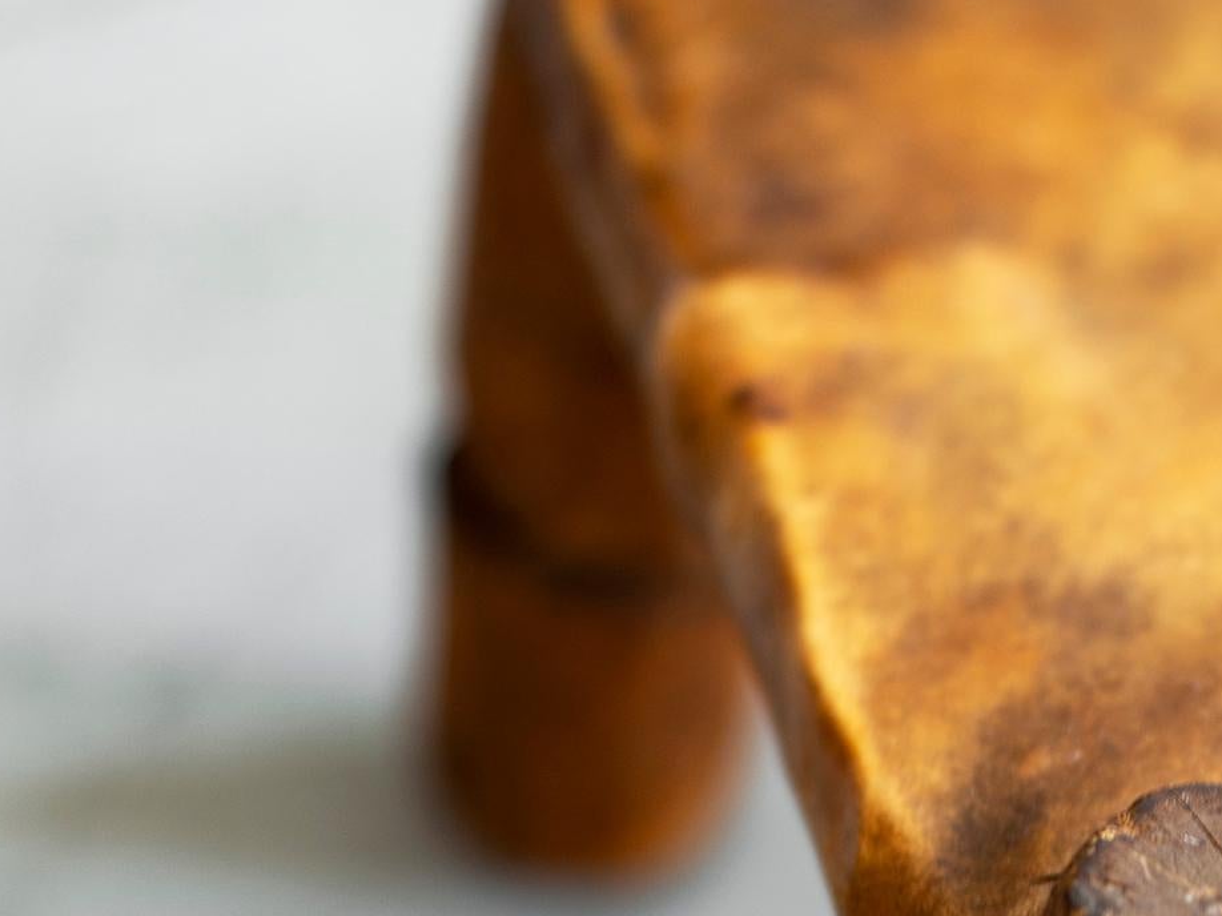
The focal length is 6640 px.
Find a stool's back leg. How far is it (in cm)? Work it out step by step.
Position in the image: (566, 555)
Endpoints: (502, 12), (614, 867)
Size in the image = sqrt((614 - 502)^2 + (867 - 12)^2) = 862 px
Real size ≈ 12.9 cm
Distance from the camera = focal length * real size / size in the image = 6640 * 12.9 / 862 = 99.4 cm
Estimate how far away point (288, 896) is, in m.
1.042
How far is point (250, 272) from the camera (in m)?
1.216
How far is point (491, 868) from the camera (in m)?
1.053
